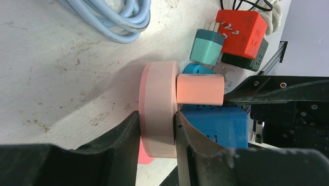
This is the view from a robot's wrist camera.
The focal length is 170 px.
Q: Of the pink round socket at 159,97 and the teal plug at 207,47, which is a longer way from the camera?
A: The teal plug.
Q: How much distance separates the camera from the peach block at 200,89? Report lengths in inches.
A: 5.8 in.
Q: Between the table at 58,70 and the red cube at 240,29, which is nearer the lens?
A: The table.
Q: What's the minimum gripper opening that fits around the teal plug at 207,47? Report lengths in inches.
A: 1.7 in.
